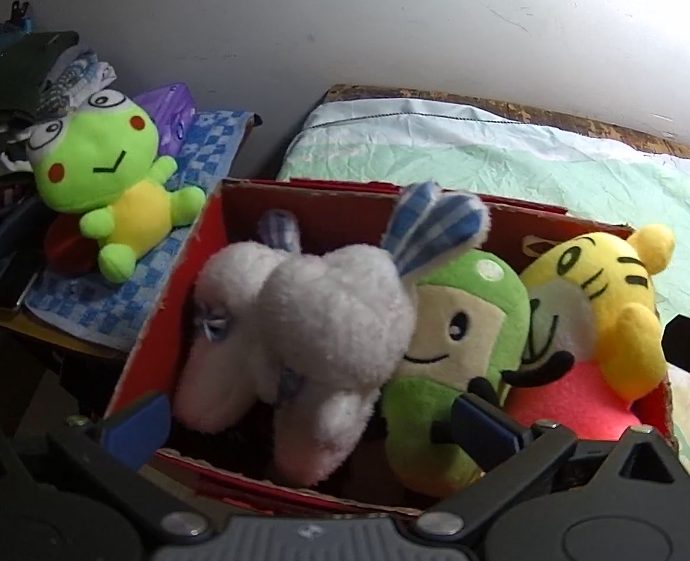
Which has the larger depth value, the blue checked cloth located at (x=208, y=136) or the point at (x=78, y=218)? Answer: the blue checked cloth located at (x=208, y=136)
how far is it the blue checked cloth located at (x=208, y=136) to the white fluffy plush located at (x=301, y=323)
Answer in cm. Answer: 49.5 centimetres
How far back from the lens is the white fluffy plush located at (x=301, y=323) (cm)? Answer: 20.4 centimetres
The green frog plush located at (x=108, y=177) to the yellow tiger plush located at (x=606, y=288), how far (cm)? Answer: 44.5 centimetres
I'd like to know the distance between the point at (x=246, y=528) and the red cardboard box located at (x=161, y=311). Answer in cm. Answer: 21.7 centimetres
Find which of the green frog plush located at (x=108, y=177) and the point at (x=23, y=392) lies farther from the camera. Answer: the point at (x=23, y=392)
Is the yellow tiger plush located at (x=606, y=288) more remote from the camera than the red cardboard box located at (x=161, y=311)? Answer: no
